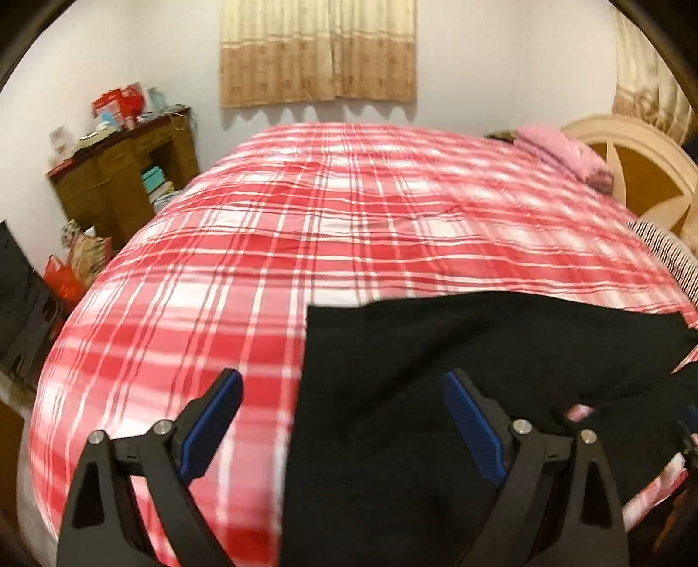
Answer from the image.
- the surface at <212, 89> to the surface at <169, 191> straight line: 901 mm
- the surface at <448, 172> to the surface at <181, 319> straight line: 646 mm
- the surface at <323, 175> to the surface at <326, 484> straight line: 528 mm
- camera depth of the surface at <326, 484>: 133 mm
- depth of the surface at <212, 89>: 1436 mm
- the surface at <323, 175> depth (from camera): 512 mm
